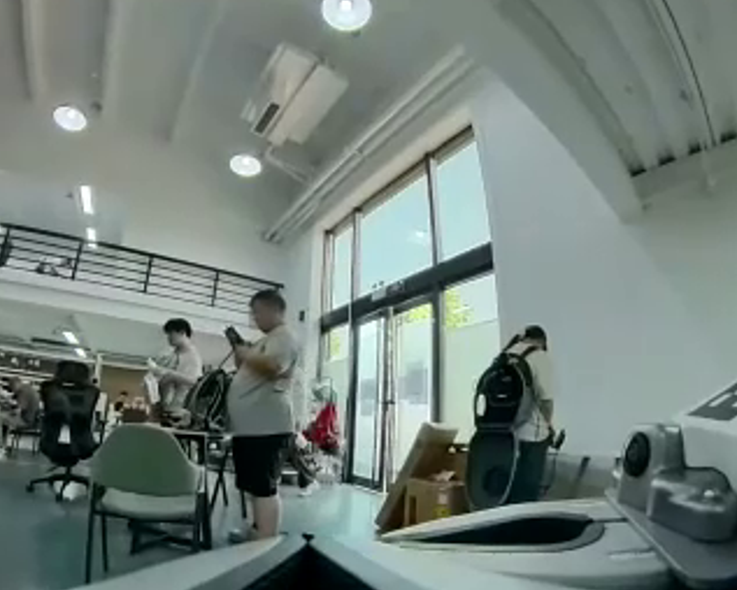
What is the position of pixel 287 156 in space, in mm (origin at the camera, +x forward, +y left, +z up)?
(6065, 1367, 2487)

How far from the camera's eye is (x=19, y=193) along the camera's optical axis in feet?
15.474

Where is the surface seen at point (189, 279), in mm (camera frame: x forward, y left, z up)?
(5910, 3228, 364)

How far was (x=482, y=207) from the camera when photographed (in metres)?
4.061

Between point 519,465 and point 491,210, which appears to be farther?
point 491,210

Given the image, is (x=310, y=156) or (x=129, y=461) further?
(x=310, y=156)

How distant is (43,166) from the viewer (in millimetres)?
4603

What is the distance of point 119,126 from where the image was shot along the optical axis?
216.75 inches

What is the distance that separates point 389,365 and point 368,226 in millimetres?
2400

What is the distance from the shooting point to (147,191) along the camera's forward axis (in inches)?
228.11

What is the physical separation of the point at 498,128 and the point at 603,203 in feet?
4.932

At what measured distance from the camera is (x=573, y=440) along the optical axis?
2346mm

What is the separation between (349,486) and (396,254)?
3320 mm

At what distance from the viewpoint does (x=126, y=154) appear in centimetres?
558.0

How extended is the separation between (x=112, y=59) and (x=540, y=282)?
255.24 inches

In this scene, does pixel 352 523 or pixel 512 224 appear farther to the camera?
pixel 512 224

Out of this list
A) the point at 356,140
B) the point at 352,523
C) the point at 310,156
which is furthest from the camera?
the point at 310,156

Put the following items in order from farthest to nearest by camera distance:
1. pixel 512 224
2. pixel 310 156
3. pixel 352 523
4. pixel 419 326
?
pixel 310 156 > pixel 419 326 > pixel 512 224 > pixel 352 523

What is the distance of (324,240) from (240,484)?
537.1cm

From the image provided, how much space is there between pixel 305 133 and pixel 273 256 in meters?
2.735

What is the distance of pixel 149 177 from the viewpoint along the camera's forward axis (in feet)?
19.171

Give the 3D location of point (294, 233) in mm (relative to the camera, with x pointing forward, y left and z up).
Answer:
(7114, 1487, 1286)

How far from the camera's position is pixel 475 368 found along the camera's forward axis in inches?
142.92
